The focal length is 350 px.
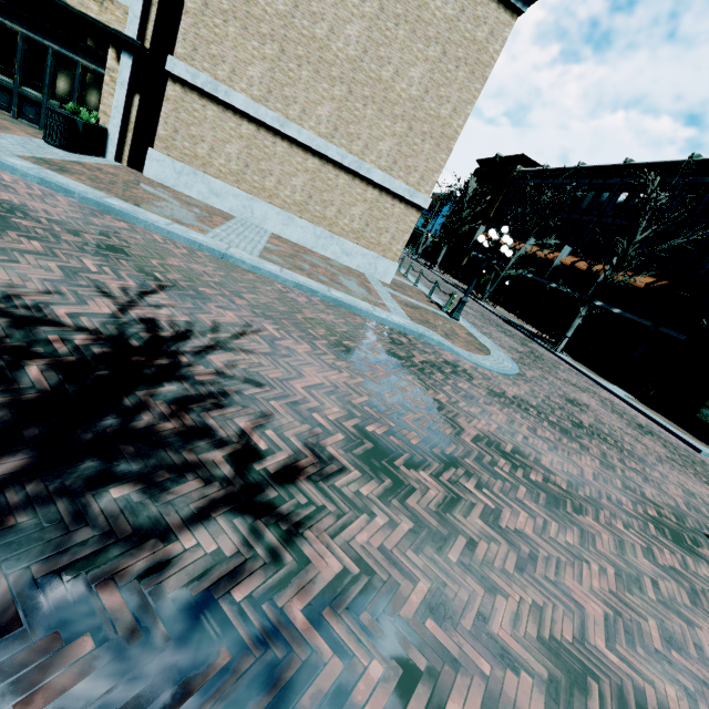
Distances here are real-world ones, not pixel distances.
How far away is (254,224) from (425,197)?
638cm

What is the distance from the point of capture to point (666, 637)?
3.21 m

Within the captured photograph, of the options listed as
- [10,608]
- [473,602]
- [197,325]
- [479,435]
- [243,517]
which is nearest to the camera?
[10,608]

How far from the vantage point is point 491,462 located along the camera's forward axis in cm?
474

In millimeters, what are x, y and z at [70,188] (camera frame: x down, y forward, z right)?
(-3133, 6707, -5376)

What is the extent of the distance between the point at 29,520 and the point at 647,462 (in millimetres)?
10739

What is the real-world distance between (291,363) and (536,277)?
32.8 meters

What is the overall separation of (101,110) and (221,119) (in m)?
3.52

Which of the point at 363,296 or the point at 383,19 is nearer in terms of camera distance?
the point at 363,296

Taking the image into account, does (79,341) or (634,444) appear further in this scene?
(634,444)

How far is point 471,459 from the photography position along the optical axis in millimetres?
4570

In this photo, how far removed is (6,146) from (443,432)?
1034cm

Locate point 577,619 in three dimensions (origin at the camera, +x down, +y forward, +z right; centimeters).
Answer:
(219, 292, 184)

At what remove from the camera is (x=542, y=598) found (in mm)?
2957

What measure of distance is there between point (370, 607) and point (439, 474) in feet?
6.24

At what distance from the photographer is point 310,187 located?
12.6m

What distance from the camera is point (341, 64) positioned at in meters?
11.2

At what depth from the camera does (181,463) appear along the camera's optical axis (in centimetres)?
256

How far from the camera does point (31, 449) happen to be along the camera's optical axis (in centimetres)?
218

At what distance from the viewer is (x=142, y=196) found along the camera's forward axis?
351 inches

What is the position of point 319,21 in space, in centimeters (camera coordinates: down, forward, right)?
(-1007, 1073, -106)

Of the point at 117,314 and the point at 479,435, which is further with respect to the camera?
the point at 479,435

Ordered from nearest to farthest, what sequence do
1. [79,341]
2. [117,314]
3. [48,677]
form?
[48,677]
[79,341]
[117,314]
